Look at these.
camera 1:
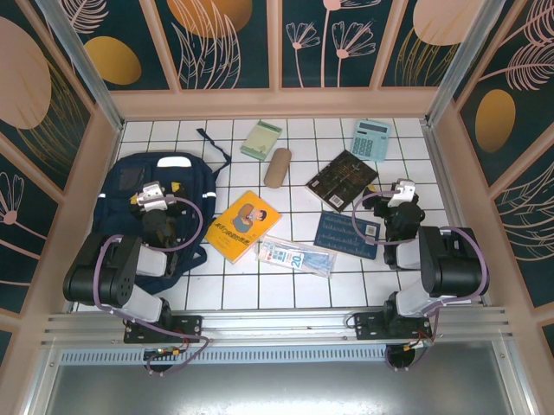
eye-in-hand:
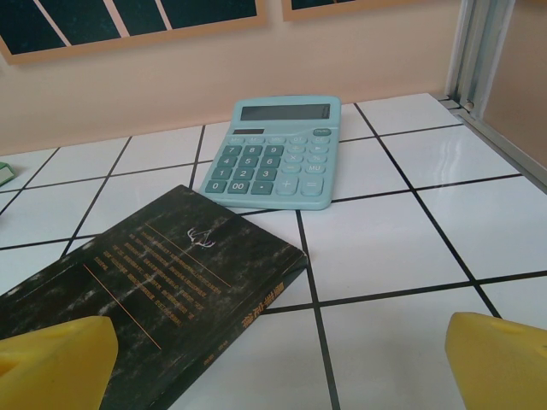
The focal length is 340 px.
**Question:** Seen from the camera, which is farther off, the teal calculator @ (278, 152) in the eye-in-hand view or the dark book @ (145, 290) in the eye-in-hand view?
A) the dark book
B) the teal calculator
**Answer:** B

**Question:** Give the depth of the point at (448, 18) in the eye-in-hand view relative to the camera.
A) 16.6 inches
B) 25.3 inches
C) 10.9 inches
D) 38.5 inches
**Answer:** A

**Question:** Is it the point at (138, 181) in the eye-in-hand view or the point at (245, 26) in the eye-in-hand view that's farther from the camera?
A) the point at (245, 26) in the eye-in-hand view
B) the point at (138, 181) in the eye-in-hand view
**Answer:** A

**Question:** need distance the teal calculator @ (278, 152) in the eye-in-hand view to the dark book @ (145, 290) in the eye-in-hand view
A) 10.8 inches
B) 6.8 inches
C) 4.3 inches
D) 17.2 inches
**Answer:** B

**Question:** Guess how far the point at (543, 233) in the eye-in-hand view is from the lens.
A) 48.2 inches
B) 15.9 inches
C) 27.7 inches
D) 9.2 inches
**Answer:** D

